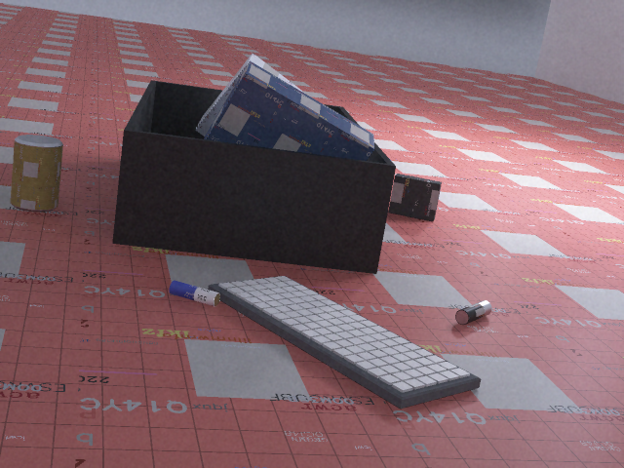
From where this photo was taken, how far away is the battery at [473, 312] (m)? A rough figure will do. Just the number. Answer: 1.3
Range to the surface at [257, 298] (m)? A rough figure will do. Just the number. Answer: 1.2
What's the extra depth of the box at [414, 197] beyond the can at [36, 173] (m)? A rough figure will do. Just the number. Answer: 0.4
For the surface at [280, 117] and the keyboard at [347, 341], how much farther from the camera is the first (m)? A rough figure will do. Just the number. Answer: 0.3
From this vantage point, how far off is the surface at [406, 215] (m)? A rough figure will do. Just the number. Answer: 1.8
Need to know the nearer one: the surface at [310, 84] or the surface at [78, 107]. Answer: surface at [78, 107]
